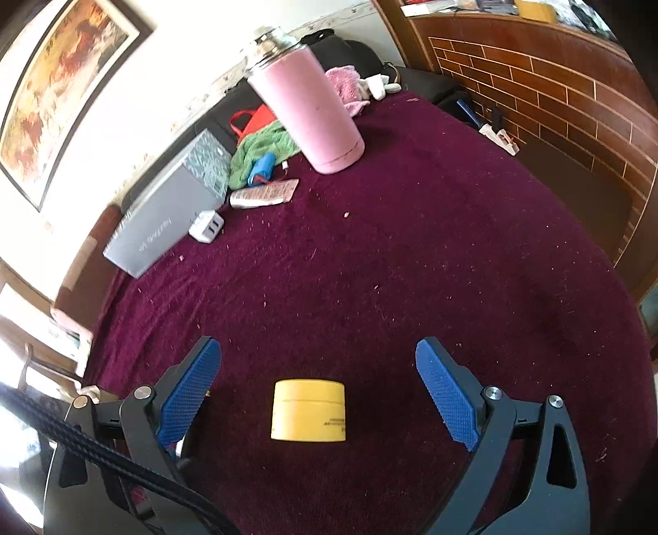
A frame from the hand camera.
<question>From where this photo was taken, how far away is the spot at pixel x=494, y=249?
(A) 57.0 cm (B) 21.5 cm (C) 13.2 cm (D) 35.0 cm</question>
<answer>C</answer>
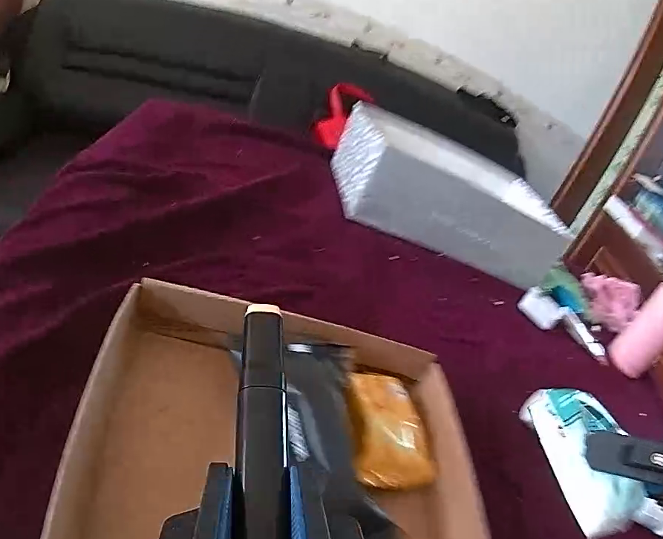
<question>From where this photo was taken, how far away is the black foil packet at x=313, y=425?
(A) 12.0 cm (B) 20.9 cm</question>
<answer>B</answer>
